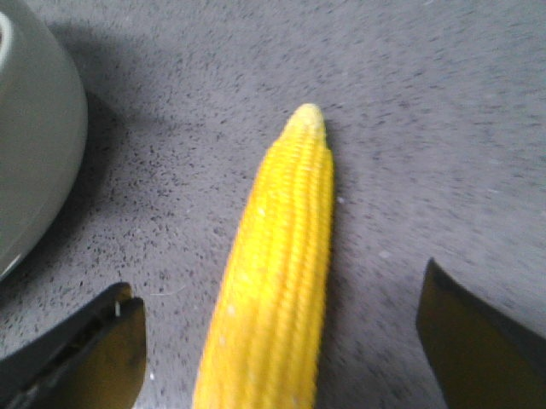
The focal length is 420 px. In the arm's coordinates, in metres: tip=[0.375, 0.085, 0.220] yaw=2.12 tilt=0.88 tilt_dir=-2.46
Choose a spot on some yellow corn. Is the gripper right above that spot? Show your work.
Yellow corn: pixel (258, 360)
Spot straight below the gripper: (310, 351)
Offset right in the picture ≈ -0.021 m
Offset up in the picture ≈ -0.004 m
Picture right, in the arm's axes = (cos(yaw), sin(yaw)) = (cos(2.12), sin(2.12)) = (-0.522, 0.853)
Picture up, in the arm's axes = (-sin(yaw), cos(yaw)) = (-0.853, -0.522)
Move = offset right × picture right + offset up × picture up = -0.021 × (-0.522, 0.853) + (-0.004) × (-0.853, -0.522) = (0.014, -0.016) m
Target = tip + move = (0.375, 0.085) + (0.014, -0.016) = (0.389, 0.069) m
Distance to move = √(0.014² + (-0.016)²) = 0.021 m
Lined up (within 0.02 m)? 0.021 ≥ 0.02, so no
